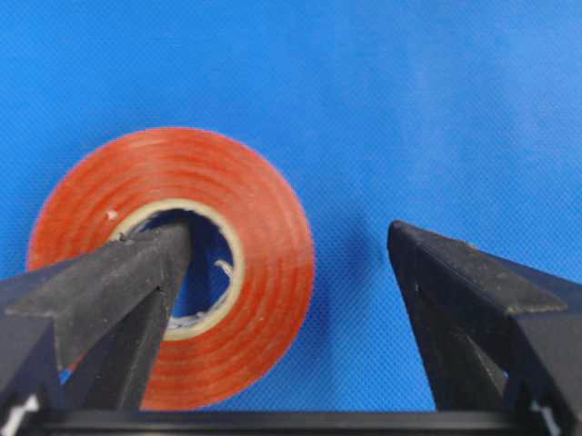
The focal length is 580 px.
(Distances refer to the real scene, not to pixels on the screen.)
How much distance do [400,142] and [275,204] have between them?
0.164ft

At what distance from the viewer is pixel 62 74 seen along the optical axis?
173 mm

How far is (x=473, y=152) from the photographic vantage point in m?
0.181

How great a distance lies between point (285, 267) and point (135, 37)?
0.086 m

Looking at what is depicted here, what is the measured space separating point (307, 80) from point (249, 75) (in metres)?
0.018

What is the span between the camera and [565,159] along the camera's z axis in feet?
0.604

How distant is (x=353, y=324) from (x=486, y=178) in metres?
0.062

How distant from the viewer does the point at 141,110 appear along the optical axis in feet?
0.567

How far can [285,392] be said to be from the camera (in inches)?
6.55

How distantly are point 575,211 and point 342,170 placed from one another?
0.076m

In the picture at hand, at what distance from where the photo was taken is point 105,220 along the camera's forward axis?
0.151m

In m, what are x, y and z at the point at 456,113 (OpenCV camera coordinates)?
(0.056, -0.032, 0.182)

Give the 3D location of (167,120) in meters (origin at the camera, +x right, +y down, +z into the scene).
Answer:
(-0.034, -0.028, 0.173)

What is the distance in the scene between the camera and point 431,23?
0.611 ft

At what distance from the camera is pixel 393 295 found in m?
0.173

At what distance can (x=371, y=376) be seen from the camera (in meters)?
0.169

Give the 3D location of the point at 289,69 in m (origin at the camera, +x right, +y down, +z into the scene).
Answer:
(0.003, -0.045, 0.179)

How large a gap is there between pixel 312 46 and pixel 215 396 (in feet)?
0.354
